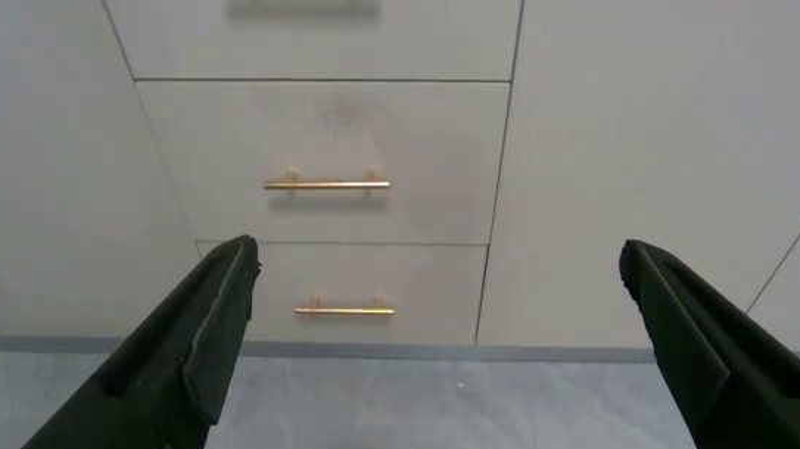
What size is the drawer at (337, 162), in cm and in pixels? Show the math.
True size ≈ 40.5 cm
Edges: (165, 161), (498, 163)
Apparent size = √((498 - 165)² + (163 - 161)²) = 333 px
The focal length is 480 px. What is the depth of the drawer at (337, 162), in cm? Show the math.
Depth = focal length · true size / apparent size = 480 · 40.5 / 333 = 58.4 cm
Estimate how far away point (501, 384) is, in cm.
79.0
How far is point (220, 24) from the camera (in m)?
0.47
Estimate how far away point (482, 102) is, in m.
0.52
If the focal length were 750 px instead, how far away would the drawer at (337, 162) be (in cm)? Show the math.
Depth = focal length · true size / apparent size = 750 · 40.5 / 333 = 91.2 cm
